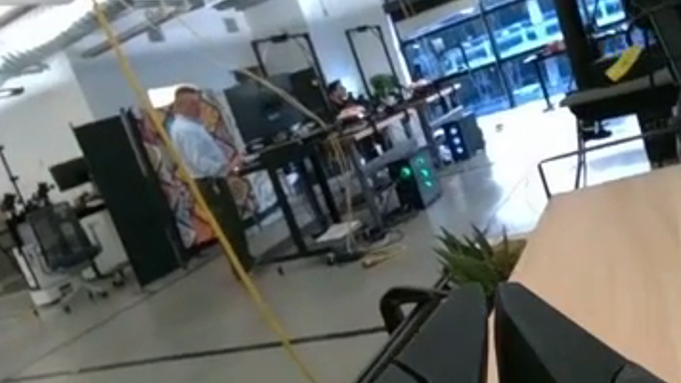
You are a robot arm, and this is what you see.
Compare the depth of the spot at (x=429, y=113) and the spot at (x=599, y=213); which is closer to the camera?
the spot at (x=599, y=213)
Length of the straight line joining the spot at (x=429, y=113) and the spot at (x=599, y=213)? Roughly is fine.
16 feet
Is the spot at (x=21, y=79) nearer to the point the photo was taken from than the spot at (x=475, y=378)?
nope
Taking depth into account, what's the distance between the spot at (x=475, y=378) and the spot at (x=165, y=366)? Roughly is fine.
13 feet
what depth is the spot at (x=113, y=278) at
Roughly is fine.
19 feet
